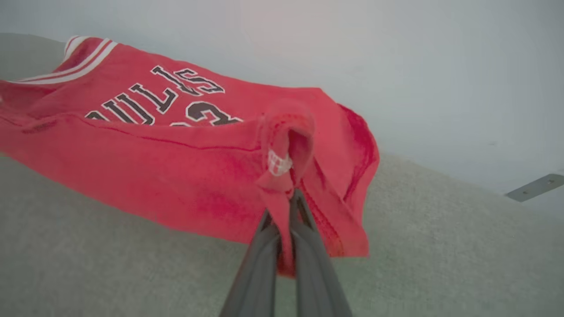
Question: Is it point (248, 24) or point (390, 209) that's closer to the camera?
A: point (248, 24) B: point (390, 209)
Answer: B: point (390, 209)

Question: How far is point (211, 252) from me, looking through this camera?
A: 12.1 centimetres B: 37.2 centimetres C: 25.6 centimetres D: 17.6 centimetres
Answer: D: 17.6 centimetres

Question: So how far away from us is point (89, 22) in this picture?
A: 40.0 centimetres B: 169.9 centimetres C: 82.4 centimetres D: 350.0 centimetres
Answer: A: 40.0 centimetres

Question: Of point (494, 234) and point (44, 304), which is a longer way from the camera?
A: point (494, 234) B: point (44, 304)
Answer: A: point (494, 234)

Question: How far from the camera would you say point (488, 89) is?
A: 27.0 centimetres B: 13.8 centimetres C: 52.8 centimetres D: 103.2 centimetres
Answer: A: 27.0 centimetres

